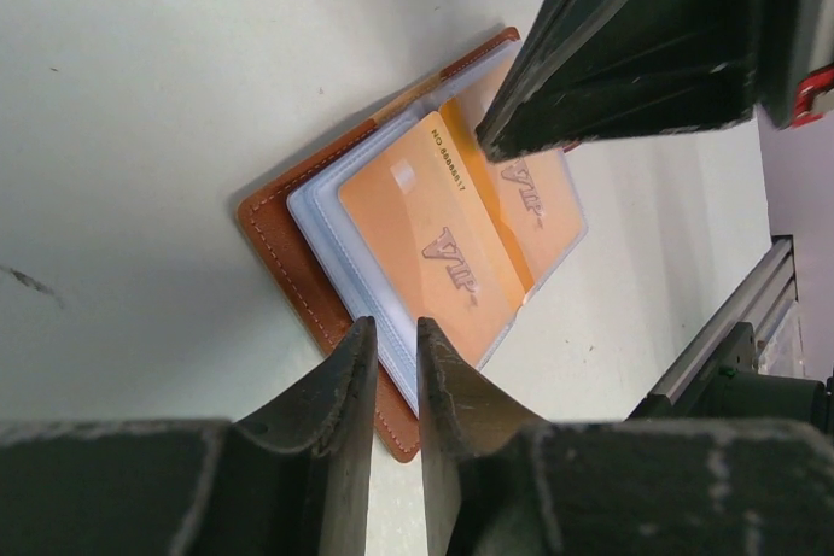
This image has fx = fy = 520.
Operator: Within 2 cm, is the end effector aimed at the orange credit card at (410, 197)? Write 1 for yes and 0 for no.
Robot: 1
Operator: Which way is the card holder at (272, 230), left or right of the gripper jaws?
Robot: Left
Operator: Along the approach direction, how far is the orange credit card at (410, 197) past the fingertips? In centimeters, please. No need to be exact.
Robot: 5 cm
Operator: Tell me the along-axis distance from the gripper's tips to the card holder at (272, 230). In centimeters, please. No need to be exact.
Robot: 2 cm
